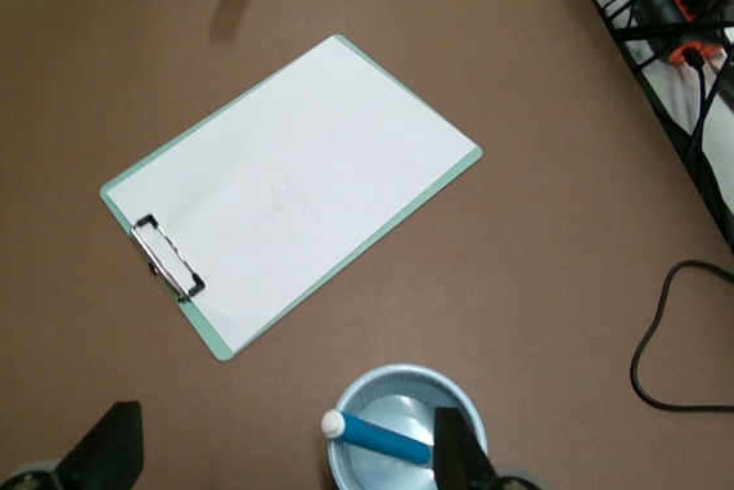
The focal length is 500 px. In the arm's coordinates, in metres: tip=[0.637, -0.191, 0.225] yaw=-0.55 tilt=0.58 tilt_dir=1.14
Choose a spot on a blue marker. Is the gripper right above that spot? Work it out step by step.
Blue marker: at (343, 427)
Spot straight below the gripper: (323, 443)
Gap right in the picture ≈ 0.012 m
Gap up in the picture ≈ 0.007 m
Picture right, in the arm's axes = (cos(yaw), sin(yaw)) = (cos(-0.55), sin(-0.55)) = (0.853, -0.523)
Picture up, in the arm's axes = (-sin(yaw), cos(yaw)) = (0.523, 0.853)
Move = gap right × picture right + gap up × picture up = 0.012 × (0.853, -0.523) + 0.007 × (0.523, 0.853) = (0.014, 0.000) m
New position = tip + move = (0.637, -0.191) + (0.014, 0.000) = (0.651, -0.191) m
Distance to move = √(0.014² + 0.000²) = 0.014 m
Lined up (within 0.02 m)? 0.014 < 0.02, so yes
